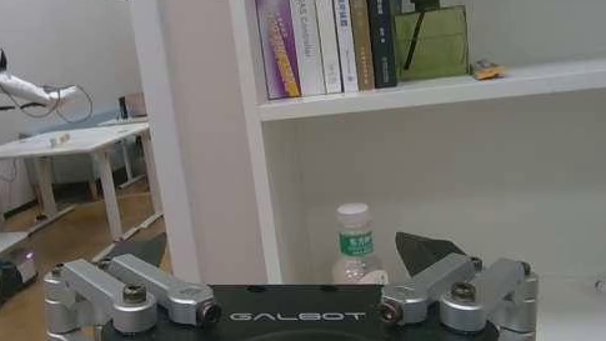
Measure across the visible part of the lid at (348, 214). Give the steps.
Actual span ≈ 3.8 cm
Edge pixels: (337, 216), (368, 213)
Span in pixels = √((368 − 337)² + (216 − 213)²) = 31 px
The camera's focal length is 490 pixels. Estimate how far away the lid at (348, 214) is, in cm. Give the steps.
Depth = focal length × actual span / span in pixels = 490 × 3.8 / 31 = 60.1 cm
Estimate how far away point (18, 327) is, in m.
2.395
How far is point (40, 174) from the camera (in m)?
4.011
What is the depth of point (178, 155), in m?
0.881
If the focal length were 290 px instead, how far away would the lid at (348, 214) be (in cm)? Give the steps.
Depth = focal length × actual span / span in pixels = 290 × 3.8 / 31 = 35.5 cm
